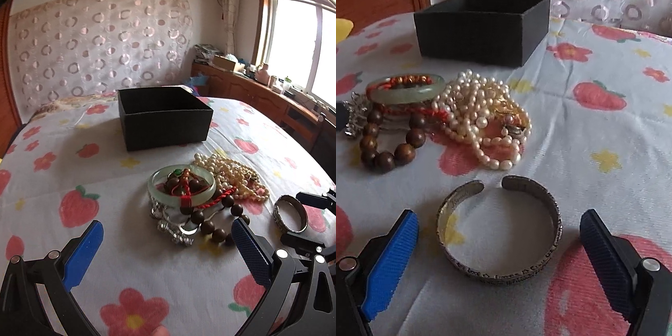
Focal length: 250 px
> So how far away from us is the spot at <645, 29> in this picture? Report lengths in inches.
62.3 inches or so.
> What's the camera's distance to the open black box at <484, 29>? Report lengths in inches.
8.3 inches, roughly.
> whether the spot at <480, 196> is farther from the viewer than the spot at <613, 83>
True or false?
False
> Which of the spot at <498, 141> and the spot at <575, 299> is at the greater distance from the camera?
I'd go with the spot at <498, 141>.
